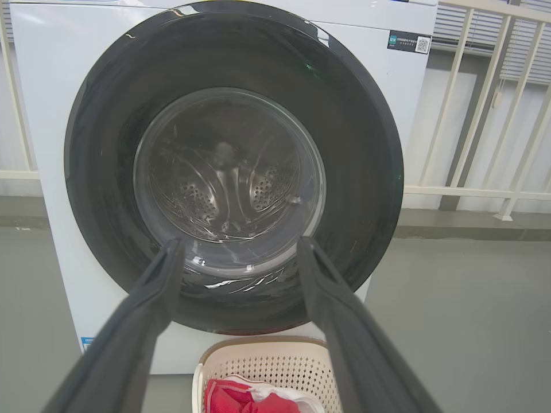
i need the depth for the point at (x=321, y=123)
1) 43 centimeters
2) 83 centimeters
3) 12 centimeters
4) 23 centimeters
1
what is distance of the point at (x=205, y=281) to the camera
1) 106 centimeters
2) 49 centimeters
2
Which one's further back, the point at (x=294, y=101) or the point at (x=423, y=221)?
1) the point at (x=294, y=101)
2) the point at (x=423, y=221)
2
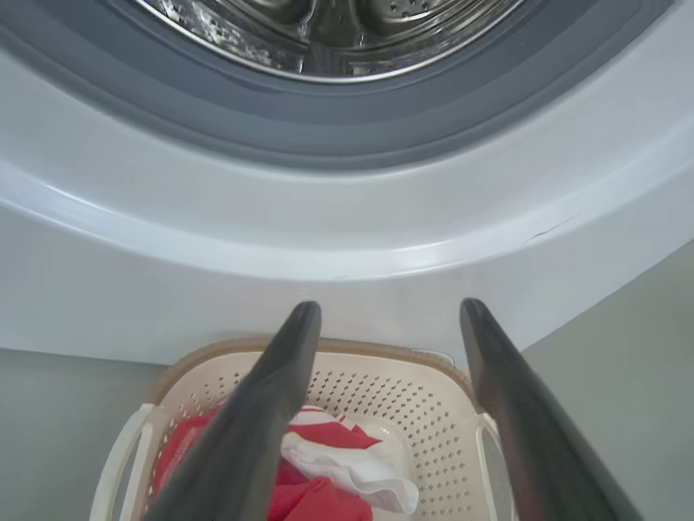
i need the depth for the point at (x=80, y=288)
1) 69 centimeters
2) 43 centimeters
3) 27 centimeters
3
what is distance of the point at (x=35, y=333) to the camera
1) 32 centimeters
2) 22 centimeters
1
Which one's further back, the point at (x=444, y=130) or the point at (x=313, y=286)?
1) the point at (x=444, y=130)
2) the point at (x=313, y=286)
2
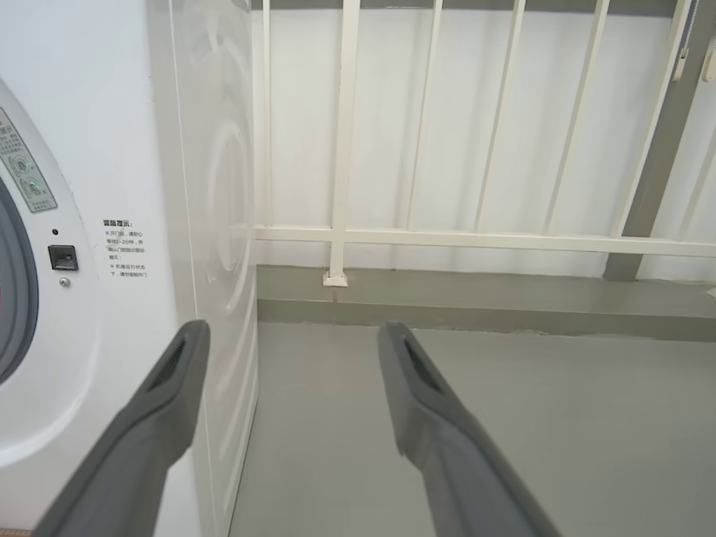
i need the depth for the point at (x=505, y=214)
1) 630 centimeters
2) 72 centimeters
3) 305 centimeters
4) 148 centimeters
4
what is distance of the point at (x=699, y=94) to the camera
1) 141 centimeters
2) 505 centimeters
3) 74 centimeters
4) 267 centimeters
1
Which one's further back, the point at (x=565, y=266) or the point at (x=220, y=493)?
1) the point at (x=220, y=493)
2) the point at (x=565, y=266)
2
